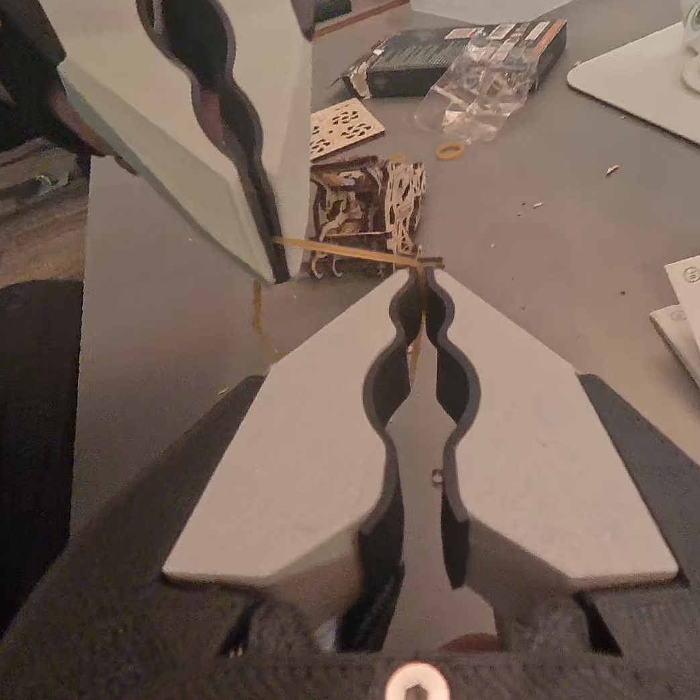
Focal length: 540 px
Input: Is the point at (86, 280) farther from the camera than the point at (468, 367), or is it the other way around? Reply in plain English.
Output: Between the point at (86, 280) and the point at (468, 367), the more distant from the lens is the point at (86, 280).
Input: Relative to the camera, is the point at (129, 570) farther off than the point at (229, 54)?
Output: no
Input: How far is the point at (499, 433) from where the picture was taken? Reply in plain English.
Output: Seen from the camera, the point at (499, 433) lies at a depth of 8.2 centimeters.
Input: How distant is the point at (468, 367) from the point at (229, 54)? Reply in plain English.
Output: In the real scene, the point at (229, 54) and the point at (468, 367) are separated by 10.1 centimeters, point to point.
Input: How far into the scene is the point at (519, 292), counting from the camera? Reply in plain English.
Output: From the viewpoint of this photo, the point at (519, 292) is 26.8 centimeters away.
